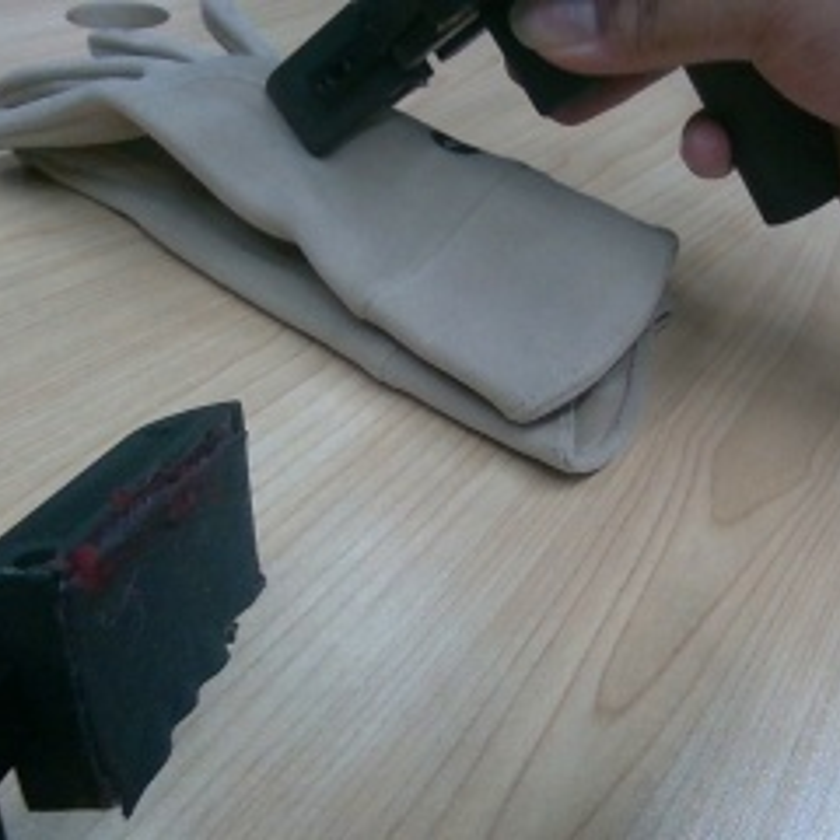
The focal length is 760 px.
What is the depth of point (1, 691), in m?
0.061
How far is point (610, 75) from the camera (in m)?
0.172
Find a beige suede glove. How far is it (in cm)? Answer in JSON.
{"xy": [502, 274], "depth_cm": 19.9}
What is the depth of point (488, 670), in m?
0.144
